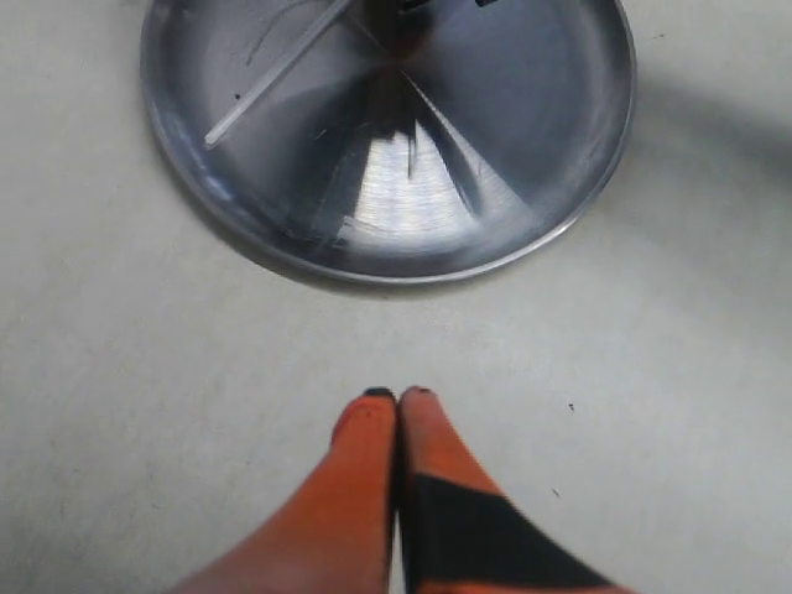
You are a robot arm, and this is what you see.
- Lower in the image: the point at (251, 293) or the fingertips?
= the fingertips
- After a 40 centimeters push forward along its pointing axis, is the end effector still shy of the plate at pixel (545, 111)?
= nope
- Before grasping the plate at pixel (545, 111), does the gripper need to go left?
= nope
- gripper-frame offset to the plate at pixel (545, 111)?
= right: 8.0 centimeters, up: 3.5 centimeters and forward: 24.0 centimeters
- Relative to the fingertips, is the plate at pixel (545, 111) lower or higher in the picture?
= higher
